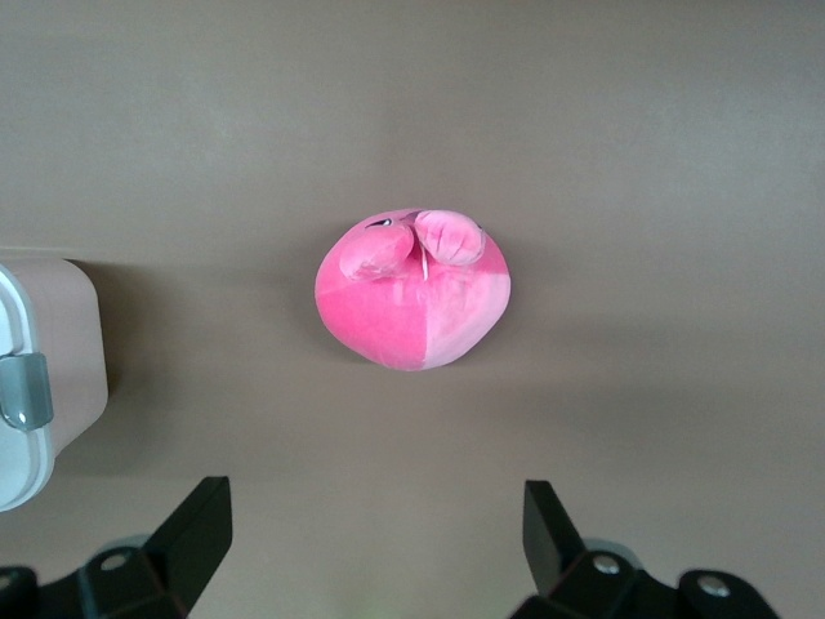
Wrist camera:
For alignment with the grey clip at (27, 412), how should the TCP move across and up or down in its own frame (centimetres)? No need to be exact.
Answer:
The alignment correction needed for the grey clip at (27, 412) in the gripper's frame is 30 centimetres left and 5 centimetres down.
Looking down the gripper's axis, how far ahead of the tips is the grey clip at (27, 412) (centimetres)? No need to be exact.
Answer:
About 23 centimetres, forward only.
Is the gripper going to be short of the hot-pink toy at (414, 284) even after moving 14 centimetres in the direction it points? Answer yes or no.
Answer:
Yes.
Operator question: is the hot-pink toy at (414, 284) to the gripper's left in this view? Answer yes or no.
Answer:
No.
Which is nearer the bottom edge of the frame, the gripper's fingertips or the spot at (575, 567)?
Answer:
The spot at (575, 567) is closer to the bottom edge than the gripper's fingertips.
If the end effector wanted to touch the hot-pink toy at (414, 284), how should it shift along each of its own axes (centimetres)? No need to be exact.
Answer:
It's 1 centimetre right, 5 centimetres up and 24 centimetres forward.
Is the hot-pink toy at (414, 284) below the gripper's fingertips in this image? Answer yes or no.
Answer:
No.
